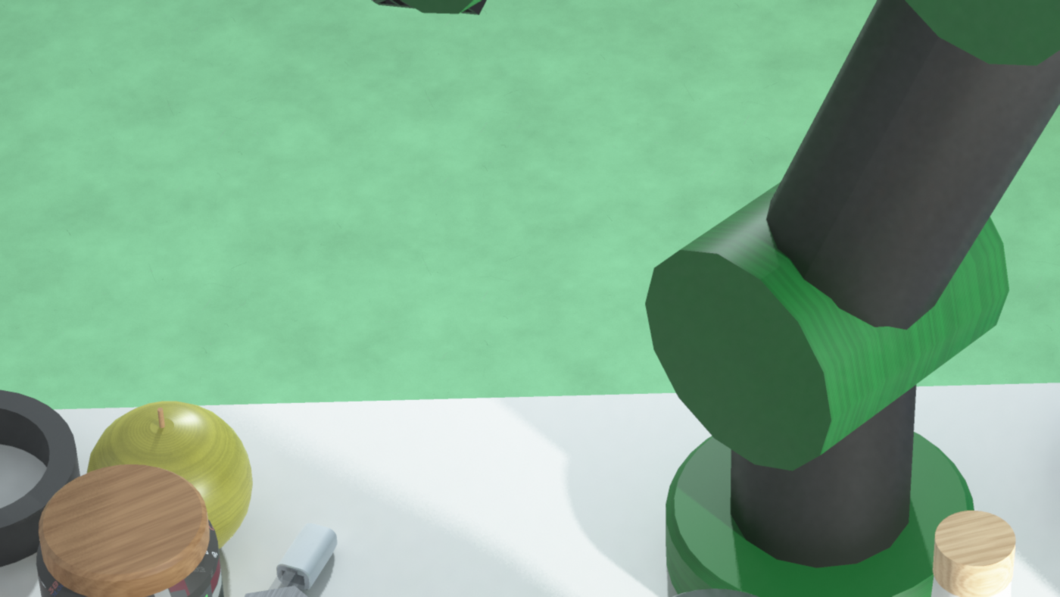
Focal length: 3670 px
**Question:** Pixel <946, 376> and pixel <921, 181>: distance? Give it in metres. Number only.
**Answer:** 1.63

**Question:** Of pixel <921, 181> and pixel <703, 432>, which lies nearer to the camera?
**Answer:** pixel <921, 181>

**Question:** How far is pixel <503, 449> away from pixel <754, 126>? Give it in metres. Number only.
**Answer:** 1.61

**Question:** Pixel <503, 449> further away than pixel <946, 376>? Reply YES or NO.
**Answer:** NO

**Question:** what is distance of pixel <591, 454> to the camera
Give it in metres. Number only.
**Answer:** 1.75

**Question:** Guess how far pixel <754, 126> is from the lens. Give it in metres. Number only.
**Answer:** 3.33

